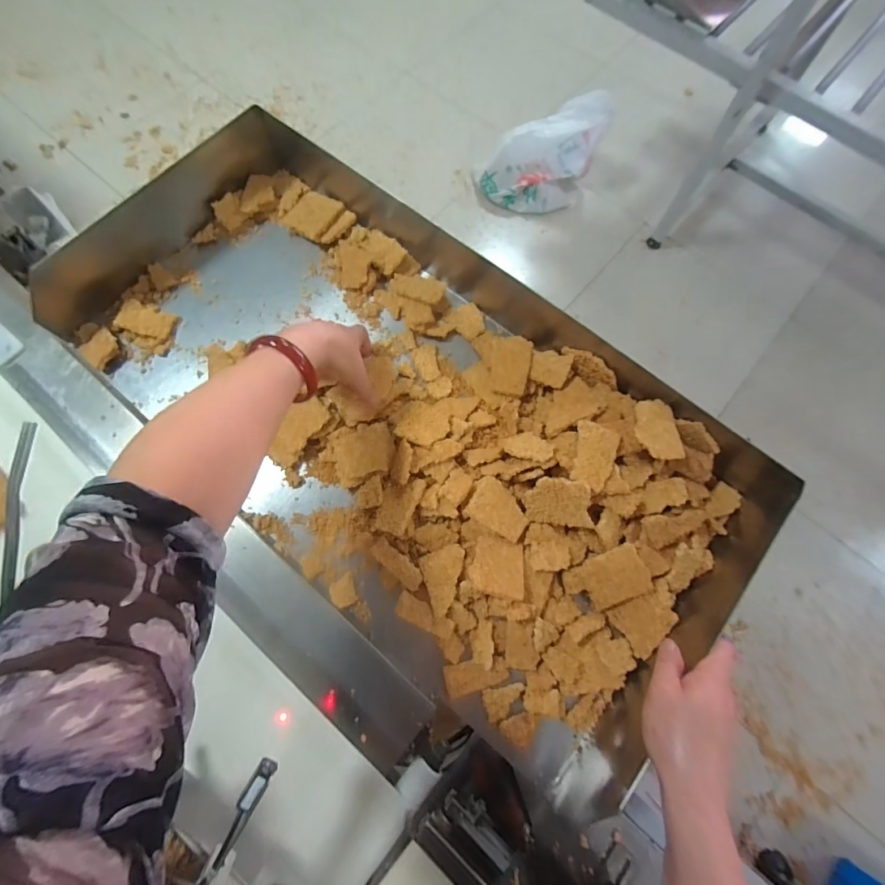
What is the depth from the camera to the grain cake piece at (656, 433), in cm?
45.0
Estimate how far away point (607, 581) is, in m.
0.452
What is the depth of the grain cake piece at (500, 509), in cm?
47.8
